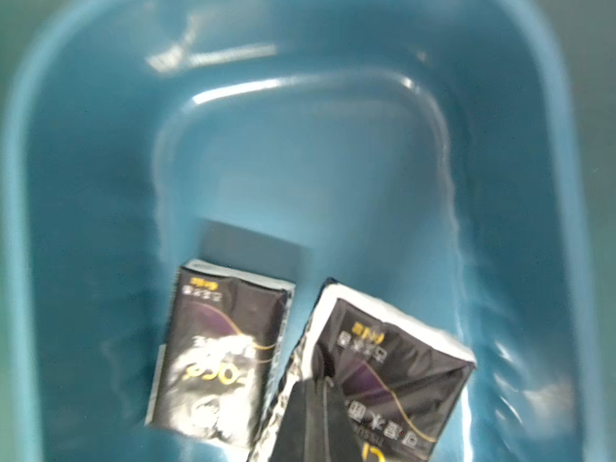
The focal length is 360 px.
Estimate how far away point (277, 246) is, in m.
0.167
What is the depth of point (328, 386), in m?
0.088
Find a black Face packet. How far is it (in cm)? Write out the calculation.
Position in the image: (231, 306)
Opposite edges: (166, 342), (273, 367)
Apparent span = sqrt((273 - 166)^2 + (367 - 342)^2) = 110 px
Real span ≈ 4.4 cm
Depth = focal length * real span / apparent span = 360 * 4.4 / 110 = 14.4 cm
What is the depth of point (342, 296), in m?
0.086
